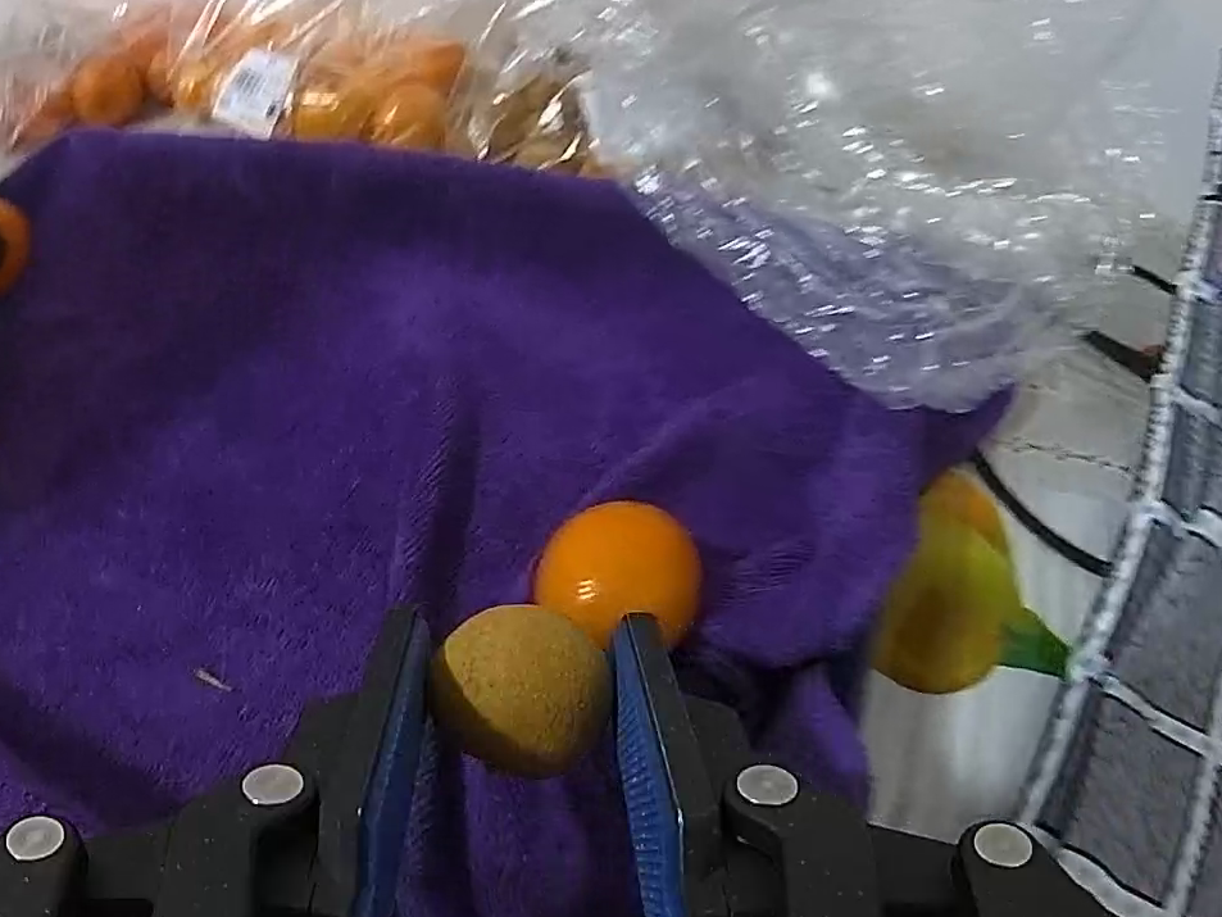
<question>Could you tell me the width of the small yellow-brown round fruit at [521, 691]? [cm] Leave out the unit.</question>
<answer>2.7</answer>
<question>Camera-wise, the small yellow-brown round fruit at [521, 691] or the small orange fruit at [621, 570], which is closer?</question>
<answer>small yellow-brown round fruit</answer>
